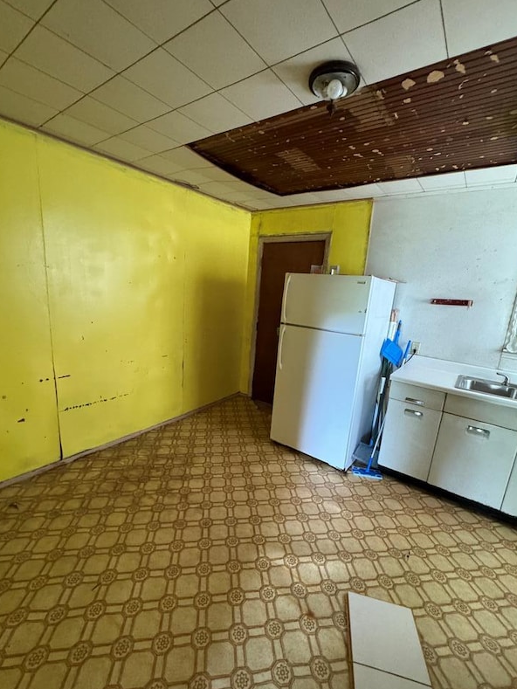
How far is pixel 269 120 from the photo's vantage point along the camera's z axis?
168cm

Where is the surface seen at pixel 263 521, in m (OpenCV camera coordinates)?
(0.03, 1.17, 1.86)

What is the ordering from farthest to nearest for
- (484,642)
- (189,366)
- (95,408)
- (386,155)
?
(189,366), (95,408), (386,155), (484,642)

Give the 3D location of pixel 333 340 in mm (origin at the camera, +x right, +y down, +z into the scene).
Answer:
(613, -29, 2380)

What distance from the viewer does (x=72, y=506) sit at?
1.87 metres

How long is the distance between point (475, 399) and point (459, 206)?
1.57m

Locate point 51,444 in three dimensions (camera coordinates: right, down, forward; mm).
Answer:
(-1587, 767, 2187)

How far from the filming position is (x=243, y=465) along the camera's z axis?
2.47 m

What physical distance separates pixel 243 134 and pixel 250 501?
2.44 metres

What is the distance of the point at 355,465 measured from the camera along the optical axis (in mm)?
2588

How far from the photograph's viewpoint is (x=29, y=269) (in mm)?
1940

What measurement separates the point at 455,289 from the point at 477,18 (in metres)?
1.85

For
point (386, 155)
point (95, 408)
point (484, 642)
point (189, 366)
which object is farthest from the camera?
point (189, 366)

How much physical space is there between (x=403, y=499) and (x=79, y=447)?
2.62 metres

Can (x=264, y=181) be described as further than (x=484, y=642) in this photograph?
Yes

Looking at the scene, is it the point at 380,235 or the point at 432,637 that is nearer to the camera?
the point at 432,637

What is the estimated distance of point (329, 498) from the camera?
83.8 inches

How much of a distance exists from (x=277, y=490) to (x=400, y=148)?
2.50 meters

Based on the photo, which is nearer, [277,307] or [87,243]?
[87,243]

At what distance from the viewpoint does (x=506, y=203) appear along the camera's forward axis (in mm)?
2224

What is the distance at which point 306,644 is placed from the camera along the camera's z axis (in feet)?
3.95

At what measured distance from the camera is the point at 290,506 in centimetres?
201

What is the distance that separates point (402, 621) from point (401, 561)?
35 cm
